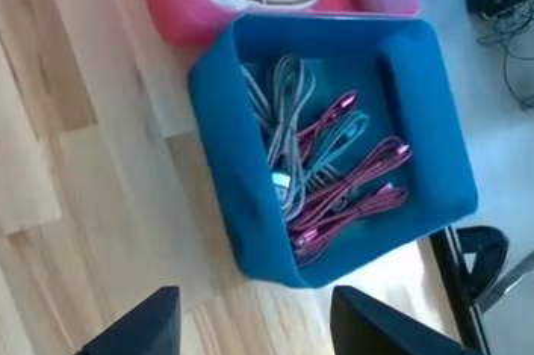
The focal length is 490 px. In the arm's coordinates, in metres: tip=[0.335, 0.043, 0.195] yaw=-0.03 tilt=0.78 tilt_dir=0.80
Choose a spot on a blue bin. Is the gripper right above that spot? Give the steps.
Blue bin: pixel (329, 129)
Spot straight below the gripper: (32, 310)
Offset right in the picture ≈ 0.228 m
Offset up in the picture ≈ 0.154 m
Picture right, in the arm's axes = (cos(yaw), sin(yaw)) = (cos(-0.03), sin(-0.03)) = (1.000, -0.030)
Picture up, in the arm's axes = (-sin(yaw), cos(yaw)) = (0.030, 1.000)
Move = offset right × picture right + offset up × picture up = 0.228 × (1.000, -0.030) + 0.154 × (0.030, 1.000) = (0.233, 0.147) m
Goal = tip + move = (0.335, 0.043) + (0.233, 0.147) = (0.568, 0.190) m
Distance to move = √(0.233² + 0.147²) = 0.275 m
Lined up (within 0.02 m)? 0.275 ≥ 0.02, so no
